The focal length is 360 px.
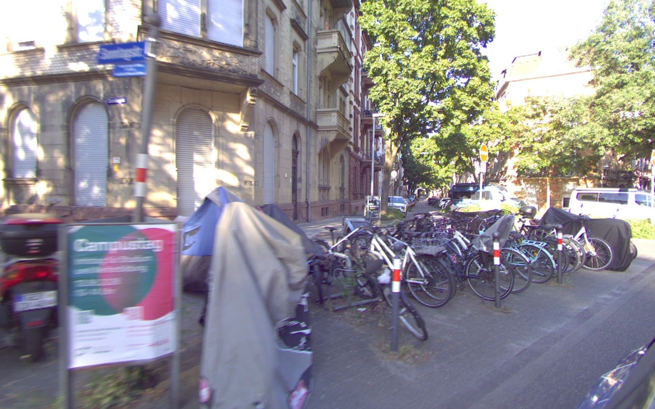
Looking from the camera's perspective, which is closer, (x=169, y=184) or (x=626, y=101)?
(x=169, y=184)

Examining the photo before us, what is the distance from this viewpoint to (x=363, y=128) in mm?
31812

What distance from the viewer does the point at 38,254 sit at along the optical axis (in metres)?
7.69

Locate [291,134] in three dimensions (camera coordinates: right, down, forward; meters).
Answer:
(-1.49, -2.72, 14.56)

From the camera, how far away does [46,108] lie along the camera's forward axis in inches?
405

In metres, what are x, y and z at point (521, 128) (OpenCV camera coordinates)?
(17.83, -6.78, 33.02)

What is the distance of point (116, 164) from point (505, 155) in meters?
43.2

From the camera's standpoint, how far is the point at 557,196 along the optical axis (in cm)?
3840

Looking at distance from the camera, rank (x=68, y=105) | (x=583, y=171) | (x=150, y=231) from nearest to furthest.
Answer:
(x=150, y=231)
(x=68, y=105)
(x=583, y=171)

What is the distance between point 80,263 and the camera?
22.5 ft

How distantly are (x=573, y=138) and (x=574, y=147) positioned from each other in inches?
256

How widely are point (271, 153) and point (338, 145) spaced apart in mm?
7965

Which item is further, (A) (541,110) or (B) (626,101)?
(A) (541,110)

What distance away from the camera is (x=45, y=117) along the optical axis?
1030cm

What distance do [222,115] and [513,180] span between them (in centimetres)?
3828

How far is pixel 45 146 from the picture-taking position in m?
10.4

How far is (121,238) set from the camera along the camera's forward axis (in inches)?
88.6

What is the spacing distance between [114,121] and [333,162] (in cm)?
1310

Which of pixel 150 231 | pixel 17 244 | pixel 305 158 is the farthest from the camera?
pixel 305 158

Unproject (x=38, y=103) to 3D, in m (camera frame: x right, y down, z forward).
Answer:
(-8.43, -2.84, 10.34)

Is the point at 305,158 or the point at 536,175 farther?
the point at 536,175

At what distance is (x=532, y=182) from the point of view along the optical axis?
130 ft

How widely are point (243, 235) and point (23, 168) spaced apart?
1061 centimetres
